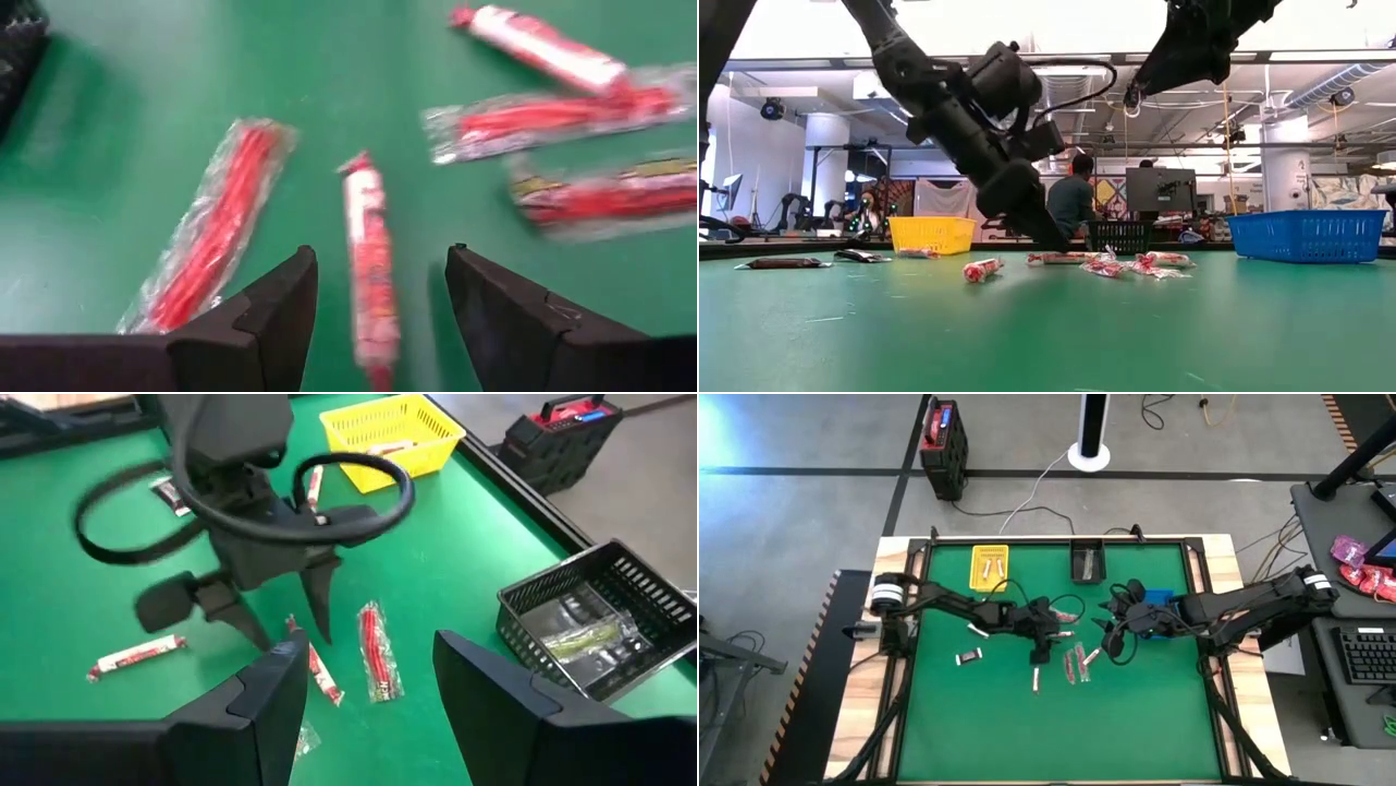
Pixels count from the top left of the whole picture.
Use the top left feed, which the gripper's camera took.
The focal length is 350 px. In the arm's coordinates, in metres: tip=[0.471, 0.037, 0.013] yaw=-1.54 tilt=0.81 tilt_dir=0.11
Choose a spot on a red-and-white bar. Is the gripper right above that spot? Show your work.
Red-and-white bar: at (369, 245)
Spot straight below the gripper: (384, 264)
Offset right in the image ≈ -0.005 m
Offset up in the image ≈ 0.007 m
Image right, in the arm's axes = (cos(yaw), sin(yaw)) = (cos(-1.54), sin(-1.54)) = (0.031, -1.000)
Image up, in the arm's axes = (-sin(yaw), cos(yaw)) = (1.000, 0.031)
Move = offset right × image right + offset up × image up = -0.005 × (0.031, -1.000) + 0.007 × (1.000, 0.031) = (0.007, 0.005) m
New position = tip + move = (0.471, 0.037) + (0.007, 0.005) = (0.478, 0.042) m
Distance to move = √(0.007² + 0.005²) = 0.009 m
Lined up (within 0.02 m)? 0.009 < 0.02, so yes
